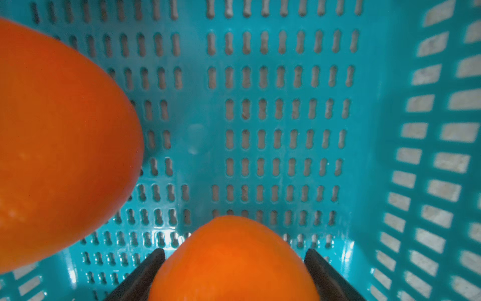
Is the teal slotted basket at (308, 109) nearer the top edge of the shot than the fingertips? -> Yes.
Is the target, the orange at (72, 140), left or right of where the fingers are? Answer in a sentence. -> Relative to the end effector, the orange at (72, 140) falls on the left.
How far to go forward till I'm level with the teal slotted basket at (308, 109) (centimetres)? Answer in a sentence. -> The along-axis distance from the fingertips to the teal slotted basket at (308, 109) works out to 3.7 cm.
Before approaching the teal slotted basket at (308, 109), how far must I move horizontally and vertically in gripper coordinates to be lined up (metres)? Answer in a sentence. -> Aligning the claw with the teal slotted basket at (308, 109) in gripper coordinates takes 0.043 m right and 0.068 m up.
